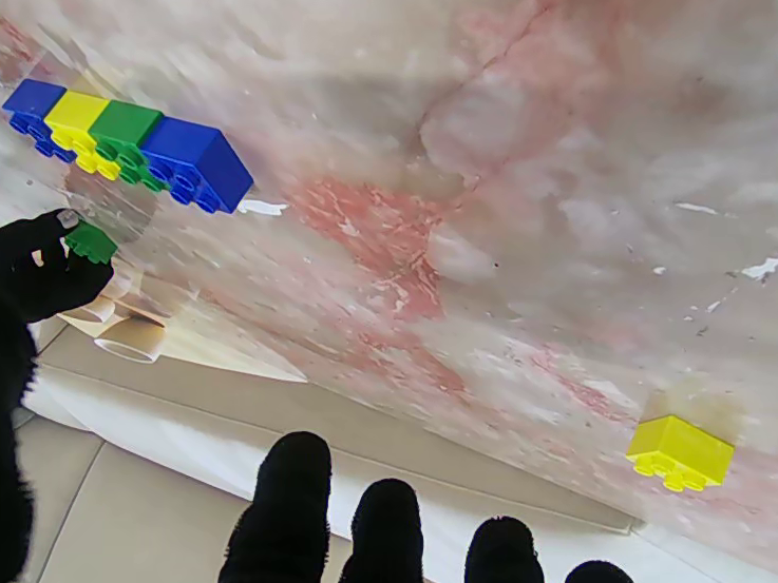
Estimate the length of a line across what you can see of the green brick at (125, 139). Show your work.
True size: about 3.1 cm
Edges: (124, 103), (128, 182)
Size in the image = sqrt((128 - 124)^2 + (182 - 103)^2) = 79 px
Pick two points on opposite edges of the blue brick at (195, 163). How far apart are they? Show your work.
True size: about 4.4 cm
Edges: (157, 124), (236, 204)
Size in the image = sqrt((236 - 157)^2 + (204 - 124)^2) = 112 px
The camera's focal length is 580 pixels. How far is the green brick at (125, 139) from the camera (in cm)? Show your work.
Depth = focal length * true size / size in the image = 580 * 3.1 / 79 = 22.8 cm
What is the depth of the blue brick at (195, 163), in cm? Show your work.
Depth = focal length * true size / size in the image = 580 * 4.4 / 112 = 22.8 cm
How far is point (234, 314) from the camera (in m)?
0.479
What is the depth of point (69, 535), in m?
0.674
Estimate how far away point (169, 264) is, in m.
0.434
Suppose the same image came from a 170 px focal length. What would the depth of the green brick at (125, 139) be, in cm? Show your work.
Depth = focal length * true size / size in the image = 170 * 3.1 / 79 = 6.7 cm
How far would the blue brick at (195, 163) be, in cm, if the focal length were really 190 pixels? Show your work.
Depth = focal length * true size / size in the image = 190 * 4.4 / 112 = 7.5 cm
